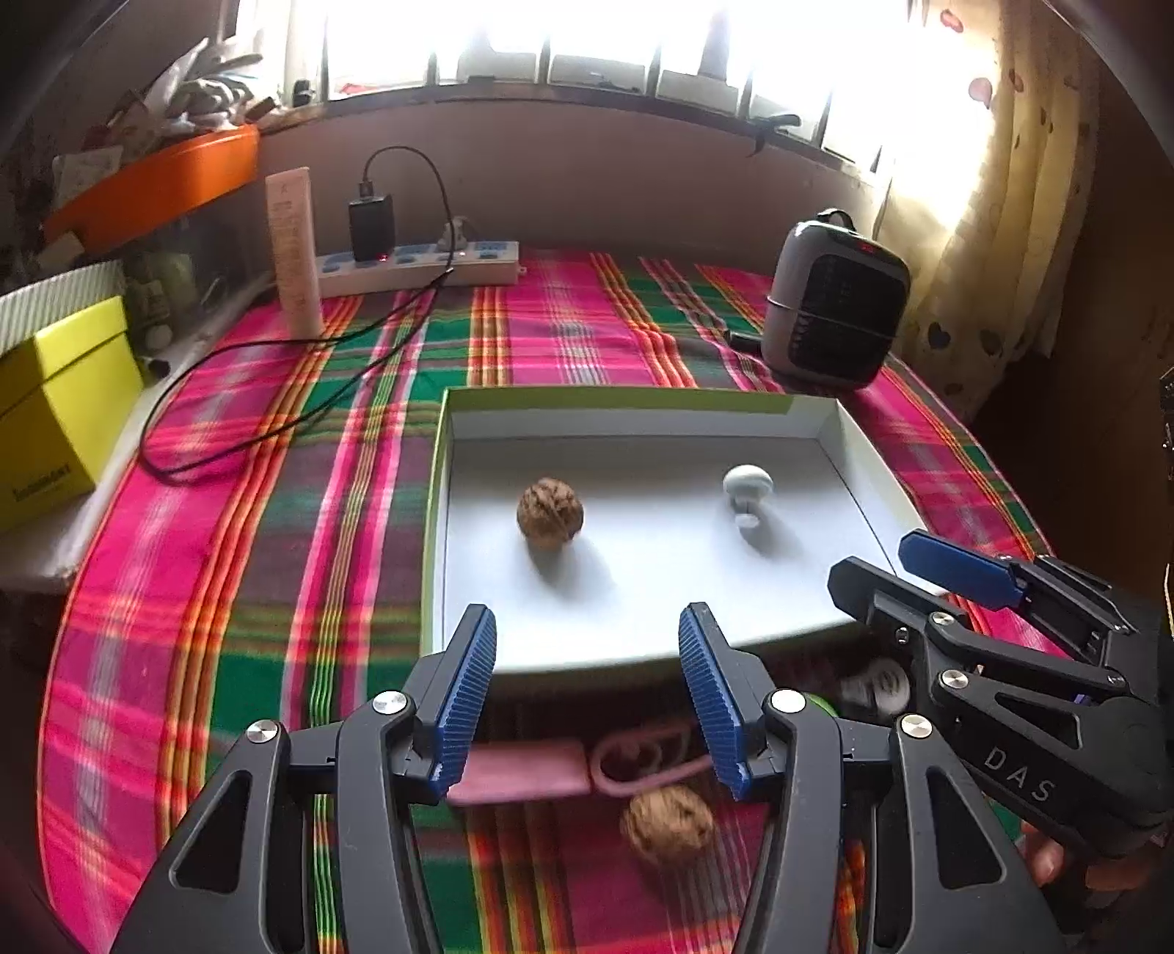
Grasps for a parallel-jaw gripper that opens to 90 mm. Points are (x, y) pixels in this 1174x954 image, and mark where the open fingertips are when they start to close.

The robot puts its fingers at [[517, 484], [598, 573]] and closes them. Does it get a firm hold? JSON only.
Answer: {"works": true}

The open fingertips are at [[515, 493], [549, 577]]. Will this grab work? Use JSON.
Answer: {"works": true}

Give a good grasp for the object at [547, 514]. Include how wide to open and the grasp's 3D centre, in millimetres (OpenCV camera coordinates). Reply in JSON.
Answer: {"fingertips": [[492, 525], [603, 534]], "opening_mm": 50, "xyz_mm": [-17, 14, 200]}

